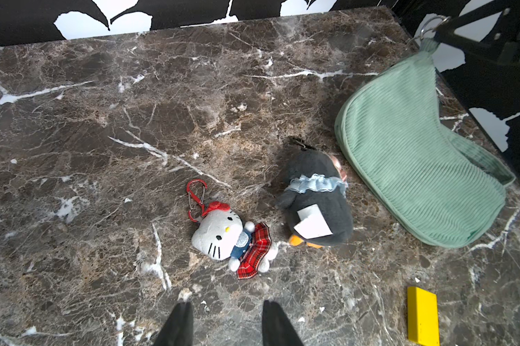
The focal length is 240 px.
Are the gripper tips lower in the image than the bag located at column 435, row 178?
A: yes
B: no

A

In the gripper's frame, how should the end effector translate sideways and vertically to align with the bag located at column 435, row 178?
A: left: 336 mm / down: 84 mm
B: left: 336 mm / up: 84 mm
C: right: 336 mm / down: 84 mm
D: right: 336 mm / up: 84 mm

C

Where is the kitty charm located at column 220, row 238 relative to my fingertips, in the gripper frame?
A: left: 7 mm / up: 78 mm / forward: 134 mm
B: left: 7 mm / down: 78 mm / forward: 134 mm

B

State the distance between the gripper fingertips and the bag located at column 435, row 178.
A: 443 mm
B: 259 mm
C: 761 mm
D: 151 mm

A

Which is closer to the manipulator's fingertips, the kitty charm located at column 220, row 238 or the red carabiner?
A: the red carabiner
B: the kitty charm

B

